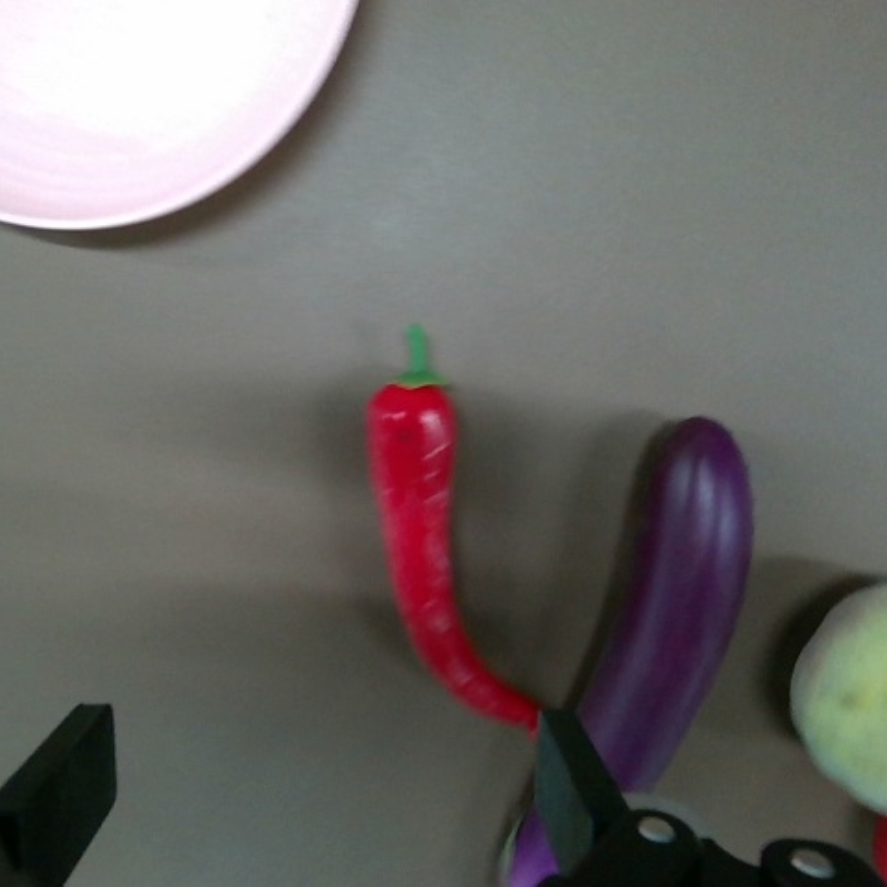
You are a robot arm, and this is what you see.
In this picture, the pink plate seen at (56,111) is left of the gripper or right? The answer is left.
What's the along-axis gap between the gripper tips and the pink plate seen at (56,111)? About 9.7 cm, forward only.
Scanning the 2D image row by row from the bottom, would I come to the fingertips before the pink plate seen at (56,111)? Yes.
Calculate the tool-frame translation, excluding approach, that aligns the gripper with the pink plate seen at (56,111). Move 10.0 cm to the left and 17.2 cm up.
